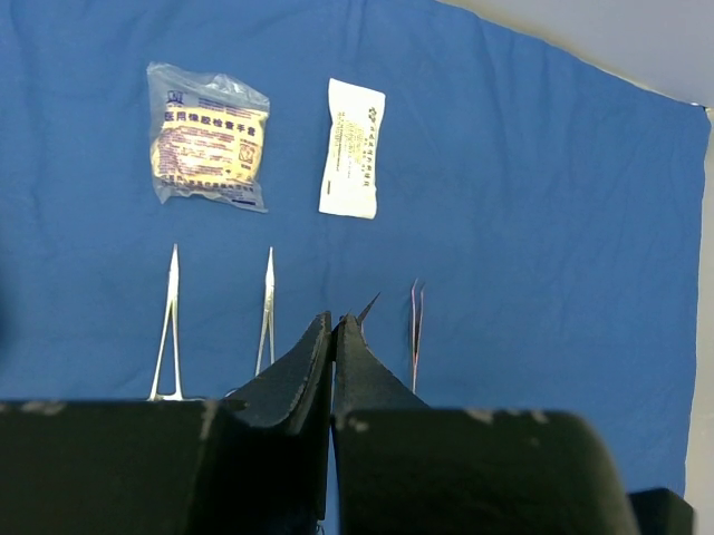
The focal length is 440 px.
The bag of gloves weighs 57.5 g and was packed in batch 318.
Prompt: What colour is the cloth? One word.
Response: Blue

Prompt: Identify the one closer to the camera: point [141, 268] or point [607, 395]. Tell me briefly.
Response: The closer one is point [141, 268].

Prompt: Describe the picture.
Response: A dark gripper is seen from above a cloth on which metal surgical-style tools, a bag of medical rubber gloves and a small paper packet are laid out.

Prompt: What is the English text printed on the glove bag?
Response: The large text printed on the glove bag is Chinese, not English.

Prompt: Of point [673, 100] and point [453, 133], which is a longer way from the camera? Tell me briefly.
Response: It's point [673, 100].

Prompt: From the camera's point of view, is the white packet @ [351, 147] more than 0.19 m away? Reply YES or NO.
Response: YES

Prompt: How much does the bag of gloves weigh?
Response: 57.5 g

